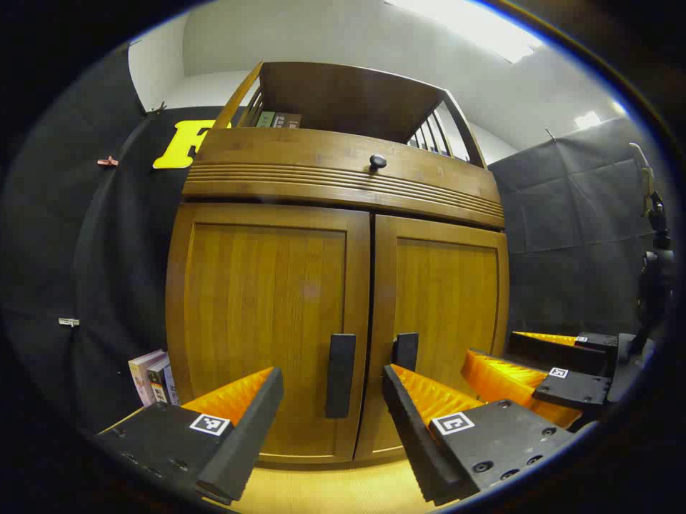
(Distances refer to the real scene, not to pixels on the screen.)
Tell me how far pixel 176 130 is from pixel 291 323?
1.016 metres

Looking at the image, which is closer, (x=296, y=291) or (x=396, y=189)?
(x=296, y=291)

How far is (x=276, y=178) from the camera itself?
0.957 feet

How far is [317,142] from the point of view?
31.7cm

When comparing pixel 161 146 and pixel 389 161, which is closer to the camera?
pixel 389 161

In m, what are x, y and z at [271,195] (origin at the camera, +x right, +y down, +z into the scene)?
(-0.095, -0.094, 0.288)

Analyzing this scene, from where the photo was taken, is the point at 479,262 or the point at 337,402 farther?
the point at 479,262

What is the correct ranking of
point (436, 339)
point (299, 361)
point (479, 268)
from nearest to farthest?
point (299, 361) < point (436, 339) < point (479, 268)

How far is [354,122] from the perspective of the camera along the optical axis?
703 mm

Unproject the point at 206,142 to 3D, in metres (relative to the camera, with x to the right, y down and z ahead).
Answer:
(-0.218, -0.213, 0.277)

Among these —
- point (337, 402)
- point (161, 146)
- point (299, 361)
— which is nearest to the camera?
point (337, 402)

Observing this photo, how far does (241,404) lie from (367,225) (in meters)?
0.275

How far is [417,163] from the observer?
346mm

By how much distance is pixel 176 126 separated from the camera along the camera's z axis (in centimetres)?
63.1

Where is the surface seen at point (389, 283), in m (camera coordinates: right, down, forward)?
(0.063, 0.041, 0.303)

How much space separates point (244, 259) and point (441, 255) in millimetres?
283

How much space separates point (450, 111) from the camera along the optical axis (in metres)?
0.505

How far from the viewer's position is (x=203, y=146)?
27.5cm

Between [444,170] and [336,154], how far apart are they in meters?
0.196

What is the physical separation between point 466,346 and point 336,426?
256mm

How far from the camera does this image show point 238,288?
26.6 centimetres

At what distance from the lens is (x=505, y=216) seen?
0.986m

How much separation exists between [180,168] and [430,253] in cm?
87.7
